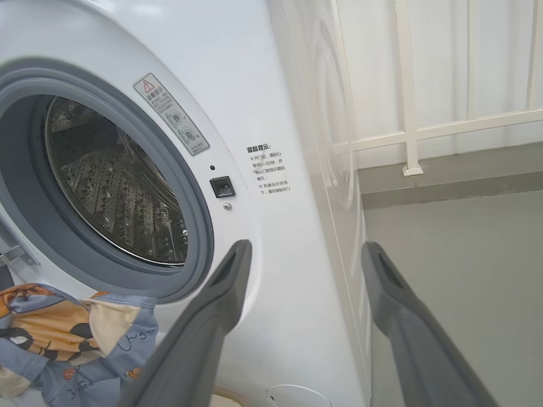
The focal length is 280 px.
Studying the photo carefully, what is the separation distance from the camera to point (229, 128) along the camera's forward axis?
0.23 meters

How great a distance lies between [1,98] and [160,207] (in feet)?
1.39

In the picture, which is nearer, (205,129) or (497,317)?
(205,129)

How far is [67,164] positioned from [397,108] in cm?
92.2

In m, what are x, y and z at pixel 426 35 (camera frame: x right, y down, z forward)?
(0.478, -0.522, 0.811)

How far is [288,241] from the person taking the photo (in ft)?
0.90

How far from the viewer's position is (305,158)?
0.23 m

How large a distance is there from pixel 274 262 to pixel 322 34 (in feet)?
0.99

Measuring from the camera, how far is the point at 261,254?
0.959ft

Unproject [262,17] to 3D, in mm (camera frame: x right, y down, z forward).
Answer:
(-6, -125, 187)

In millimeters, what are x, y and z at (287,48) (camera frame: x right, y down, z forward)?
(12, -116, 208)

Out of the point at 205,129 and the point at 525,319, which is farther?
the point at 525,319

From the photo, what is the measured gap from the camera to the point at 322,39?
357 millimetres

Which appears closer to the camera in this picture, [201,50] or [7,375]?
[201,50]

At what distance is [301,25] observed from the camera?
0.24 metres

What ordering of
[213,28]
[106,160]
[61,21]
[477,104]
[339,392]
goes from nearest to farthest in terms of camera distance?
[213,28], [61,21], [339,392], [106,160], [477,104]

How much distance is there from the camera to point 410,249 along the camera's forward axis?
0.78 m

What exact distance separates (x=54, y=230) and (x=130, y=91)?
307 millimetres

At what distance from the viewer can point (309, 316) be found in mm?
320

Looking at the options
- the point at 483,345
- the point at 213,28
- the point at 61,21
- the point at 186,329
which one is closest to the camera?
the point at 186,329

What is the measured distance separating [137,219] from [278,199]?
507 millimetres

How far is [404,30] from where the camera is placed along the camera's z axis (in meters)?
0.80

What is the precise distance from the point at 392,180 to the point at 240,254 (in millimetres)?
1000
